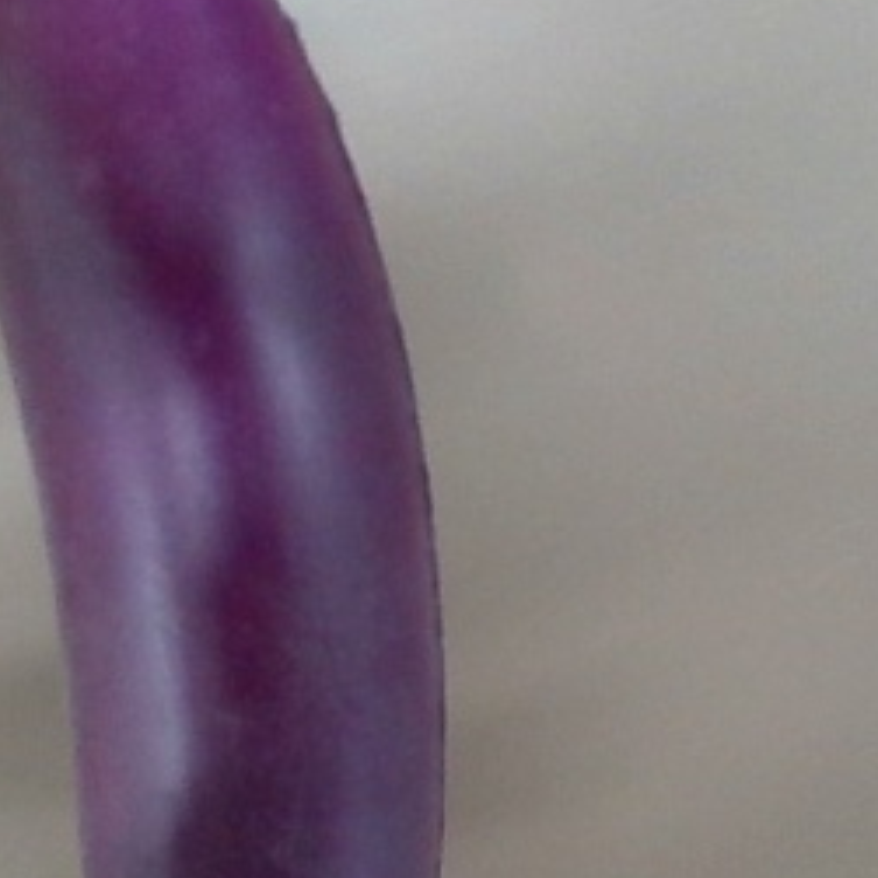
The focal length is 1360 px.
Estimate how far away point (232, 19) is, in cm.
12.2
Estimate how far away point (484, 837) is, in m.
0.276
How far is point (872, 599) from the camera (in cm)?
27.4
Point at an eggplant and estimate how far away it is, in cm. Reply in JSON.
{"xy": [187, 278], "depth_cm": 12.1}
